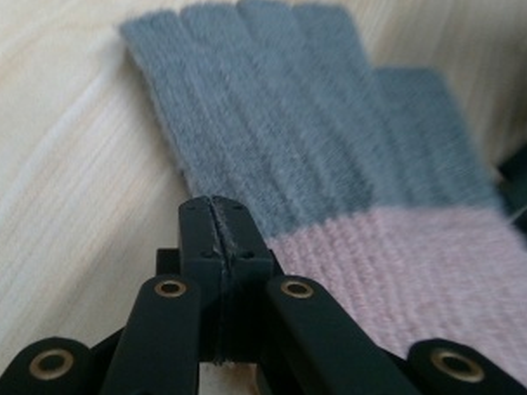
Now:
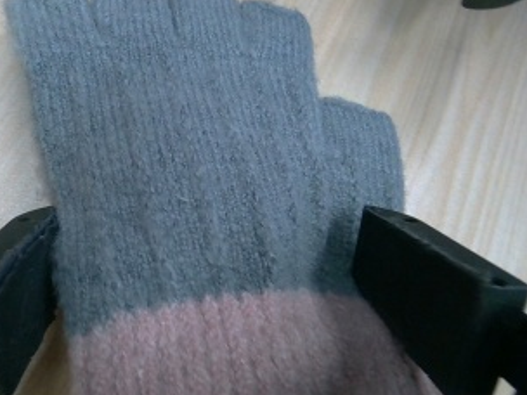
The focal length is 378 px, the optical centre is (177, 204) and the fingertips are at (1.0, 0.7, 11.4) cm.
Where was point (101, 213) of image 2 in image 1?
[236, 175]
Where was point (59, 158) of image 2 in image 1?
[188, 139]
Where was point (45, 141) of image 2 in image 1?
[175, 127]
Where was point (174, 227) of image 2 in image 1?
[292, 177]
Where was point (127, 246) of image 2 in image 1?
[262, 195]
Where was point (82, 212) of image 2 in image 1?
[217, 175]
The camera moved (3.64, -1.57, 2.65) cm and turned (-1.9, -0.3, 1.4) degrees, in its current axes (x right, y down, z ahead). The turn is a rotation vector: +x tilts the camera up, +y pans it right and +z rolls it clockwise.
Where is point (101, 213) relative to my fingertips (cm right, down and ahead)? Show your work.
Same point in image 1: (236, 175)
Lens distortion: small
With the camera's turn undone = (236, 175) rotated by (1.9, 0.3, -1.4) degrees = (237, 161)
Shift in x = 237 - 101 = 136 px
Pixels from centre = 237 - 177 = 60 px
Depth = (focal length * move right - pixels from centre * move ahead) / shift = (378 * 3.64 - 60 * 2.65) / 136 = (1375.92 - 159) / 136 = 1216.92 / 136 = 8.9 cm
Right of the camera = (x - centre x) * depth / focal length = (101 - 177) * 8.9 / 378 = -1.8 cm
Down from the camera = (y - centre y) * depth / focal length = (213 - 204) * 8.9 / 378 = 0.2 cm
Offset = (right, down, depth) - fingertips = (-1.8, 0.2, 8.9) - (1.0, 0.7, 11.4) = (-2.8, -0.5, -2.5) cm
Would the fingertips close on that exact spot? maybe
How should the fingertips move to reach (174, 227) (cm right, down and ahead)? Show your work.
Same point in image 1: (292, 177)
Lens distortion: small
With the camera's turn undone = (292, 177) rotated by (1.9, 0.3, -1.4) degrees = (294, 161)
Shift in x = 294 - 174 = 120 px
Pixels from centre = 294 - 177 = 117 px
Depth = (focal length * move right - pixels from centre * move ahead) / shift = (378 * 3.64 - 117 * 2.65) / 120 = (1375.92 - 310.05) / 120 = 1065.87 / 120 = 8.9 cm
Right of the camera = (x - centre x) * depth / focal length = (174 - 177) * 8.9 / 378 = -0.1 cm
Down from the camera = (y - centre y) * depth / focal length = (227 - 204) * 8.9 / 378 = 0.5 cm
Offset = (right, down, depth) - fingertips = (-0.1, 0.5, 8.9) - (1.0, 0.7, 11.4) = (-1.1, -0.2, -2.5) cm
Would the fingertips close on that exact spot? yes
